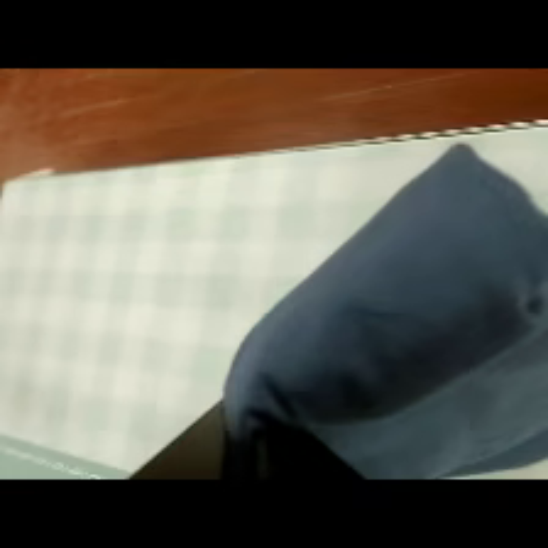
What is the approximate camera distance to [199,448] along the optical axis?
148mm

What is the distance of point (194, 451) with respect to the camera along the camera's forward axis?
0.15 metres
